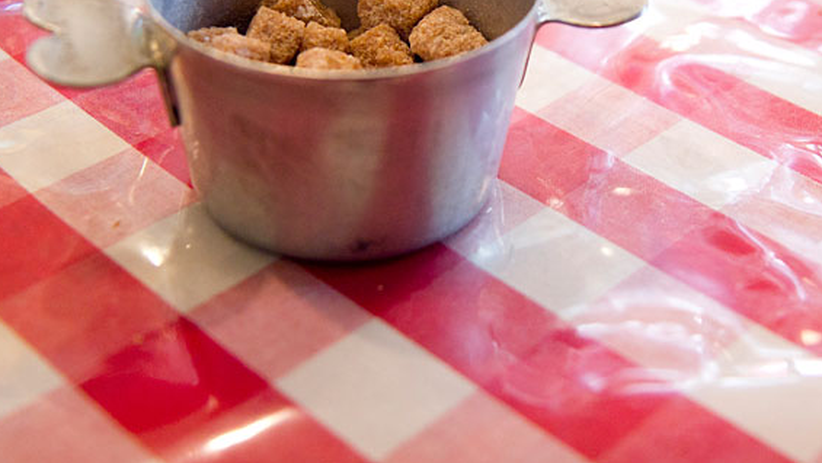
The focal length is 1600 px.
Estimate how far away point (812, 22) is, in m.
0.43
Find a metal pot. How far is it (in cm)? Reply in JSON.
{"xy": [333, 120], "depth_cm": 30.2}
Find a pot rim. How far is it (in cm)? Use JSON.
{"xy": [332, 73], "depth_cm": 29.7}
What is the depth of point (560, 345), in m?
0.31
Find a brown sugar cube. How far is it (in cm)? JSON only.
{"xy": [300, 5], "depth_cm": 35.9}
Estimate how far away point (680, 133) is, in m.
0.38
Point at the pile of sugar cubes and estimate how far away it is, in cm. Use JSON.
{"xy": [360, 48], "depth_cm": 35.5}
